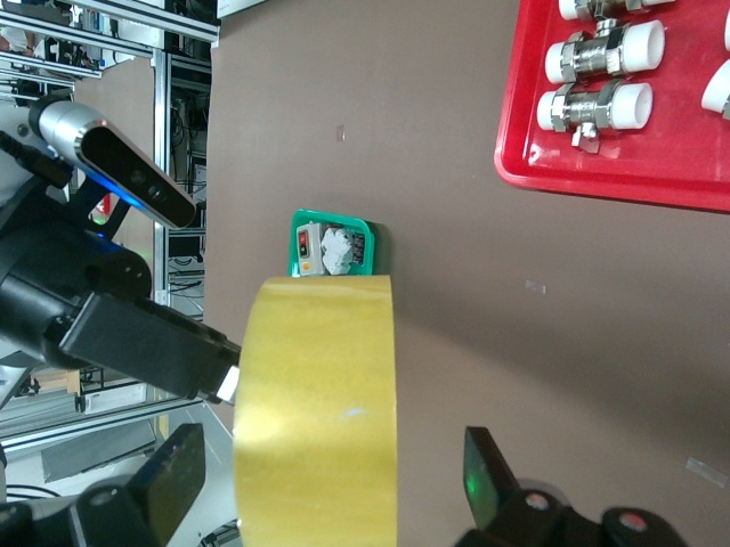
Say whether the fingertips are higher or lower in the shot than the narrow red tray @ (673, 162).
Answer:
lower
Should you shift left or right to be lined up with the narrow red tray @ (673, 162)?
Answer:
right
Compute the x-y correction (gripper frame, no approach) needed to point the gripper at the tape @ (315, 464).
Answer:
left 15 millimetres, down 39 millimetres
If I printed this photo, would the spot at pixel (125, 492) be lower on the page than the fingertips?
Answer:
yes
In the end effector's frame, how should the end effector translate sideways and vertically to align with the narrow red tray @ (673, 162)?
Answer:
right 309 millimetres, up 138 millimetres
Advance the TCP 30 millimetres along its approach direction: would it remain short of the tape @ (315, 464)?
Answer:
yes
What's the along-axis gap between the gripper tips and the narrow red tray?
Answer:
273 millimetres
